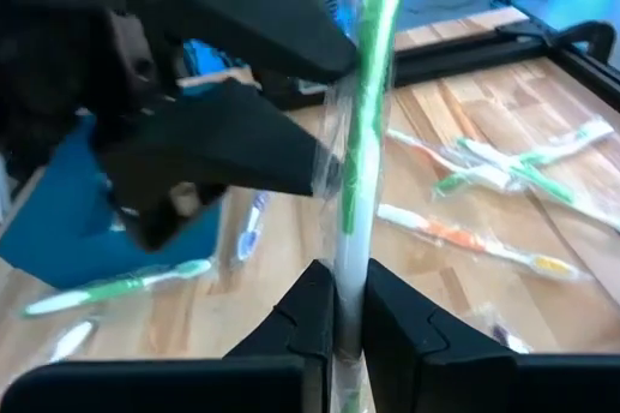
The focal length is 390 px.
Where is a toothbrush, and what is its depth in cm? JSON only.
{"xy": [103, 292], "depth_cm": 35.7}
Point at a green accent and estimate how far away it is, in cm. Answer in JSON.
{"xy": [372, 101], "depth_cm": 8.2}
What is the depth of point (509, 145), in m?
0.400
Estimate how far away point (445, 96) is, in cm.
48.8
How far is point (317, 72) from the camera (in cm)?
7.9
